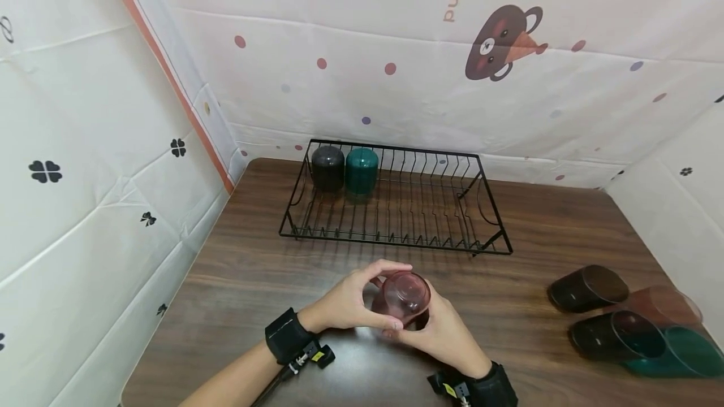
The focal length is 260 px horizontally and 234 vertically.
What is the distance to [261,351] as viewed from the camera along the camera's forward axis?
35.8 centimetres

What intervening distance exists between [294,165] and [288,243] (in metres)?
0.255

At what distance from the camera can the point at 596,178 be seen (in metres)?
0.695

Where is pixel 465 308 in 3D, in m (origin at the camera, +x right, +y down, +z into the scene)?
(0.195, 0.221, 0.488)

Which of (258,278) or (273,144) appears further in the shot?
(273,144)

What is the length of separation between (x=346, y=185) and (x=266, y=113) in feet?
0.827

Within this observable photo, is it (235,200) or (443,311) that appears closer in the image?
(443,311)

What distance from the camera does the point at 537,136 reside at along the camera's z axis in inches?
22.82

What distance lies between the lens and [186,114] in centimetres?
46.0

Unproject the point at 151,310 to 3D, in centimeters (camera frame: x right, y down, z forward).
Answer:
(-42.3, 24.4, 52.8)

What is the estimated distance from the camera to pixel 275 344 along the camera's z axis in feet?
1.153

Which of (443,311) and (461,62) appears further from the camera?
(461,62)

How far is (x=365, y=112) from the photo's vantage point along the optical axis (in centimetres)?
55.1

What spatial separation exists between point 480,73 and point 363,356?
0.573 m

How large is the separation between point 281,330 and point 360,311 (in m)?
0.117

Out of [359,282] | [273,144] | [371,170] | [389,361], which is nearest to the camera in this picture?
[359,282]

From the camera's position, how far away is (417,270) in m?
0.542

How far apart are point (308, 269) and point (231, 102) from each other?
42.9 cm

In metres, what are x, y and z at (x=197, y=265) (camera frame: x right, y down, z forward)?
(-0.319, 0.140, 0.512)

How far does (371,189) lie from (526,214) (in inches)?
15.55

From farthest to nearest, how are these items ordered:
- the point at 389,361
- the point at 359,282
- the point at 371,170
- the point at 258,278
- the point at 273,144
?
the point at 273,144 > the point at 371,170 > the point at 258,278 > the point at 389,361 > the point at 359,282

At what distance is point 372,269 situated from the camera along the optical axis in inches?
15.00

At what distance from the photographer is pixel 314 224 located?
58.5cm
